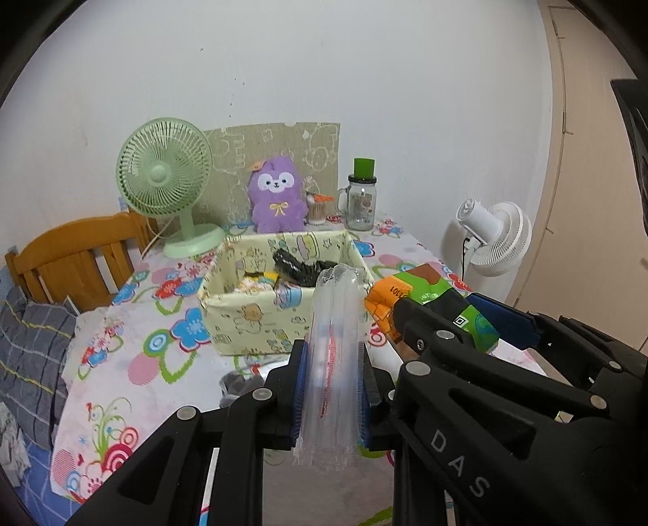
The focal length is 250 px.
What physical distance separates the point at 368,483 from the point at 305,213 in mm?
573

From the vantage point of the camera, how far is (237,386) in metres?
0.223

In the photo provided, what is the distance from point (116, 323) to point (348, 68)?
80.9 cm

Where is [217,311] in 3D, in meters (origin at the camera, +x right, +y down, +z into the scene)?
(-0.114, 0.030, 0.241)

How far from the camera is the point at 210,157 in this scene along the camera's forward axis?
0.409 metres

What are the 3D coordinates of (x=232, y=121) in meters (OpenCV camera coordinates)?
(-0.248, -0.424, 0.524)

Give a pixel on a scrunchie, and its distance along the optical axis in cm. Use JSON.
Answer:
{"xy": [239, 384], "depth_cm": 22.5}

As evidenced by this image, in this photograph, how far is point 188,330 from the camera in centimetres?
32.5

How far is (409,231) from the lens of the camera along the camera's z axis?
84.1 cm

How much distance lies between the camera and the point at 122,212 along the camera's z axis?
528 millimetres

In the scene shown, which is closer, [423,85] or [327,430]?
[327,430]

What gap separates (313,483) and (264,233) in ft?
1.728

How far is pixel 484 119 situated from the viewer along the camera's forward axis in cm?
63.9

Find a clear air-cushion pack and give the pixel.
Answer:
(334, 356)

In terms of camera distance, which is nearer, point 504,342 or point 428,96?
point 504,342

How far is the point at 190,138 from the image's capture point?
0.359m

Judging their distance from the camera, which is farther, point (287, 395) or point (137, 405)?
point (137, 405)

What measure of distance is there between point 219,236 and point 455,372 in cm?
61.5

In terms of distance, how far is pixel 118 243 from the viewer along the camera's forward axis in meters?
0.567
